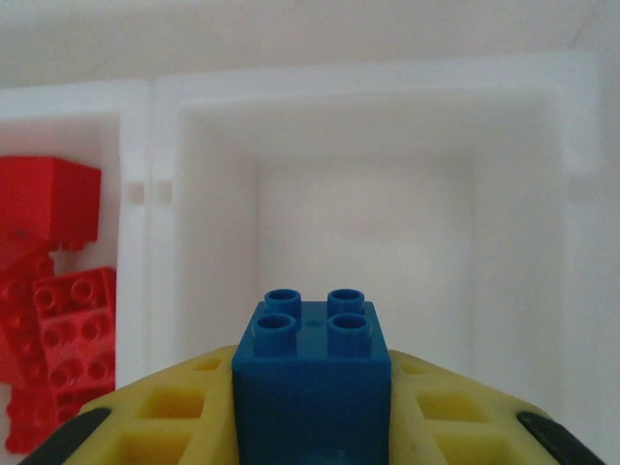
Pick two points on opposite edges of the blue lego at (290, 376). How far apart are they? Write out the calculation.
Actual size ≈ 3.1 cm
Endpoints: (232, 376), (390, 376)
Size in the image = 390 - 232 = 158 px
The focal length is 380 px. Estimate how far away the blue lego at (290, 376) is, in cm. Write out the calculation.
Depth = focal length × actual size / size in the image = 380 × 3.1 / 158 = 7.5 cm
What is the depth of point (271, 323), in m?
0.084
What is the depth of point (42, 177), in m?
0.168
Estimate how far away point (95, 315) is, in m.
0.152
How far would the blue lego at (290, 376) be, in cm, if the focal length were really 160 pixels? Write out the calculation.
Depth = focal length × actual size / size in the image = 160 × 3.1 / 158 = 3.1 cm
